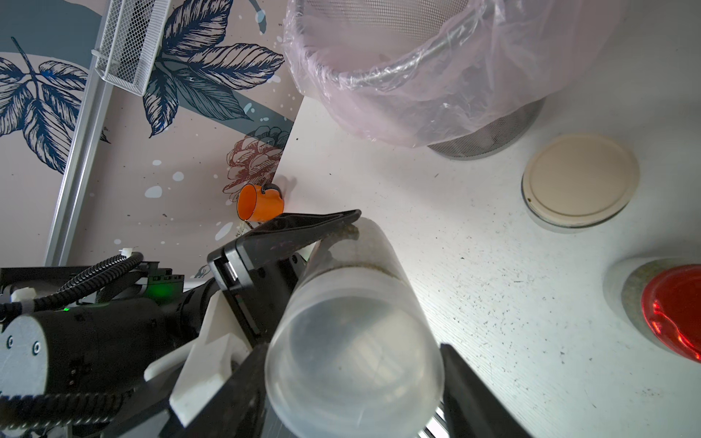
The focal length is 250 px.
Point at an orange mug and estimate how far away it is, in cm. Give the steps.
Location: (260, 203)
Opposite edges: (237, 203), (284, 203)
Size in the image = 284 - 237 = 47 px
True size: about 11.8 cm
Distance from the camera = focal length * true size / size in the image = 250 * 11.8 / 47 = 62.8 cm
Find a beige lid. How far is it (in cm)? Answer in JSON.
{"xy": [581, 177], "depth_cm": 22.3}
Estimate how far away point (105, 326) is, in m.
0.15
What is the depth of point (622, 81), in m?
0.30
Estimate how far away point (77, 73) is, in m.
0.43
